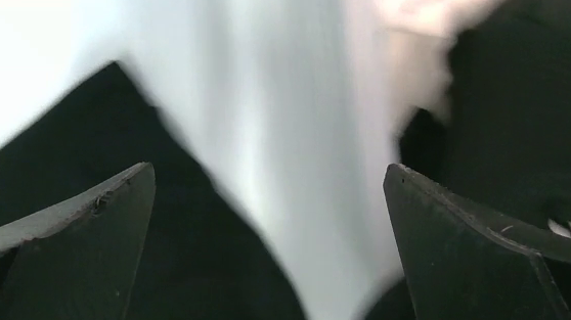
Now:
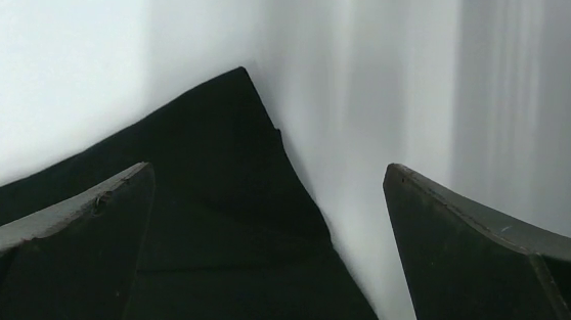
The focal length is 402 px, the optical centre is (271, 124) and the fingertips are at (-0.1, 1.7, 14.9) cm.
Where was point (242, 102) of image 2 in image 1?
[119, 92]
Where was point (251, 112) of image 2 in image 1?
[128, 98]
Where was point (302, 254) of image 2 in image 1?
[191, 202]
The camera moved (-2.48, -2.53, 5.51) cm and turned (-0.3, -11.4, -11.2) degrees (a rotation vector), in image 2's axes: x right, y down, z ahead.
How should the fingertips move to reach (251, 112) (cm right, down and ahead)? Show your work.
In image 1: (128, 98)
Lens distortion: small
Without the rotation = (128, 98) rotated by (0.3, 11.4, 11.2) degrees = (220, 79)
Parallax in y = 79 - 112 = -33 px
Pixels from centre = 79 - 124 = -45 px
Depth = (focal length · move down - pixels from centre · move ahead) / parallax = (402 · (-2.53) - (-45) · 5.51) / (-33) = (-1017.06 - (-247.95)) / (-33) = -769.11 / (-33) = 23.3 cm
Right of the camera = (x - centre x) · depth / focal length = (251 - 271) · 23.3 / 402 = -1.2 cm
Down from the camera = (y - centre y) · depth / focal length = (112 - 124) · 23.3 / 402 = -0.7 cm
Offset = (right, down, depth) - fingertips = (-1.2, -0.7, 23.3) - (-0.1, 1.7, 14.9) = (-1.1, -2.4, 8.4) cm
Between the fingers? no
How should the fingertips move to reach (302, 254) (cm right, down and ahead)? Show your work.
In image 1: (191, 202)
Lens distortion: small
Without the rotation = (191, 202) rotated by (0.3, 11.4, 11.2) degrees = (259, 189)
Parallax in y = 189 - 254 = -65 px
Pixels from centre = 189 - 124 = 65 px
Depth = (focal length · move down - pixels from centre · move ahead) / parallax = (402 · (-2.53) - 65 · 5.51) / (-65) = (-1017.06 - 358.15) / (-65) = -1375.21 / (-65) = 21.2 cm
Right of the camera = (x - centre x) · depth / focal length = (302 - 271) · 21.2 / 402 = 1.6 cm
Down from the camera = (y - centre y) · depth / focal length = (254 - 124) · 21.2 / 402 = 6.9 cm
Offset = (right, down, depth) - fingertips = (1.6, 6.9, 21.2) - (-0.1, 1.7, 14.9) = (1.7, 5.2, 6.3) cm
Between the fingers? no
